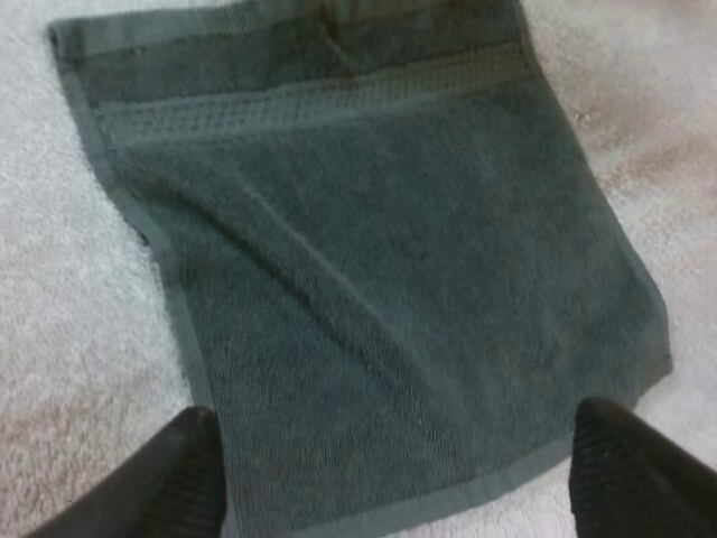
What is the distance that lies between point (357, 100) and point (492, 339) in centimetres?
14.8

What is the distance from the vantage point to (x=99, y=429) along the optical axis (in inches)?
11.21

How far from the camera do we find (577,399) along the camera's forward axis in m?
0.386

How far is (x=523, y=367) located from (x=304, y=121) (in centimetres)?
17.8

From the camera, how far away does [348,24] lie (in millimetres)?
377

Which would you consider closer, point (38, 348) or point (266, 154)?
point (38, 348)

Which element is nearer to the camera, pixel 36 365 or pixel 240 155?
pixel 36 365

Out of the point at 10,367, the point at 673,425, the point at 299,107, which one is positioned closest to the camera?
the point at 10,367

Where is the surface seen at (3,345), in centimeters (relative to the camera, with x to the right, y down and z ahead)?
(-14.8, 2.6, 27.7)

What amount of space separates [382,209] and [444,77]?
0.309ft

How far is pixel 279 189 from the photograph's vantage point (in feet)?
1.114

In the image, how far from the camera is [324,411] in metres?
0.323

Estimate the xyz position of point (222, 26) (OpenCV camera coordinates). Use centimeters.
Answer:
(-7.6, -12.9, 34.6)

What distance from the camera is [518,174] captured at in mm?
402

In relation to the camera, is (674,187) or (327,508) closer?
(327,508)

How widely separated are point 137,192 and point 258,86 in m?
0.084

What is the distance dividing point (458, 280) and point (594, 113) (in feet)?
0.518

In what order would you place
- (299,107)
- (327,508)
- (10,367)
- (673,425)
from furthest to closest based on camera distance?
(673,425) → (299,107) → (327,508) → (10,367)

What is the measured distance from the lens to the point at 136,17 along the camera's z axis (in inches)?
12.95

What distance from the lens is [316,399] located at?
0.323m

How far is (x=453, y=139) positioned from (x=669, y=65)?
0.193m

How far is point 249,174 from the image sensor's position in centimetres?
33.5

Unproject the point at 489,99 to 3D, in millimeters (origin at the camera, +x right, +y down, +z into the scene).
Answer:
(69, -108, 405)
